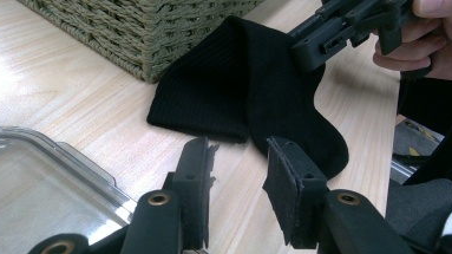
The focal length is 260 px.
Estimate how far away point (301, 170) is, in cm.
7.7
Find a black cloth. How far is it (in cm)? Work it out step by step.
Position in the image: (234, 93)
Endpoints: (248, 137), (279, 32)
Apparent span = sqrt((279 - 248)^2 + (137 - 32)^2) = 109 px
Real span ≈ 7.9 cm
Depth = focal length * real span / apparent span = 260 * 7.9 / 109 = 18.8 cm
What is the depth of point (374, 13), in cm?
17.6
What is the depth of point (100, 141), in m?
0.160
